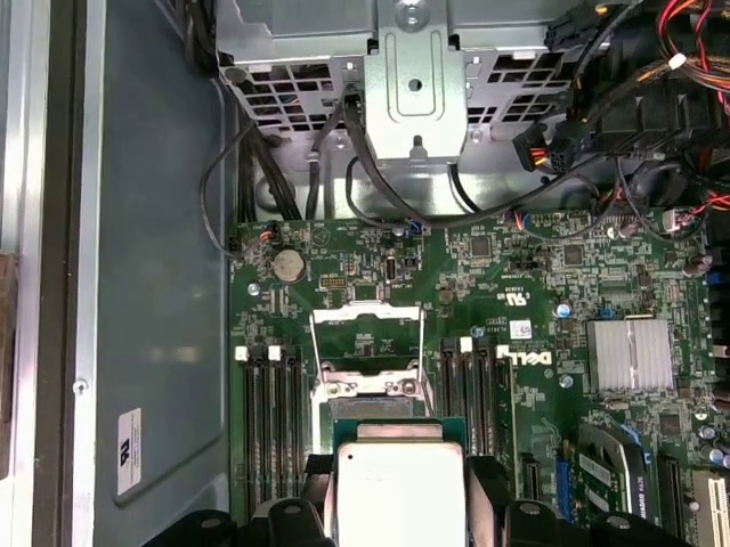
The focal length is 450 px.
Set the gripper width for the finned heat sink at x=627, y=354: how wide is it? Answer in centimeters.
About 4.7 cm.
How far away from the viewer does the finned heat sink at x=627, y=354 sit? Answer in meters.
About 0.269 m.
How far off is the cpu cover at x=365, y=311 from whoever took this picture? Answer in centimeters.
About 28.5 cm.
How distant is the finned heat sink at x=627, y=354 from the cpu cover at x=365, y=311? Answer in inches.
About 6.3 in.
